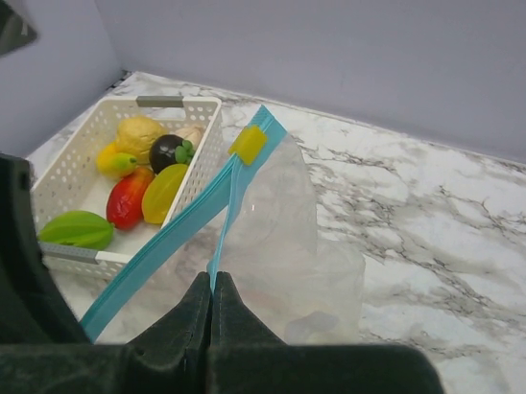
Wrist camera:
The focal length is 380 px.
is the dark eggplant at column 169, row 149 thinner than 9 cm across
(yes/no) Yes
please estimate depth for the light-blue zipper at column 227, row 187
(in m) 0.154 m
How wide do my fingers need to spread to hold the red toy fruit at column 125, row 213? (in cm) 4.3 cm
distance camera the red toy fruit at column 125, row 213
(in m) 0.497 m
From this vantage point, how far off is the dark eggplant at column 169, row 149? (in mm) 533 mm
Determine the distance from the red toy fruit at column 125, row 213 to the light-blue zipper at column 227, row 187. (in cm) 37.0 cm
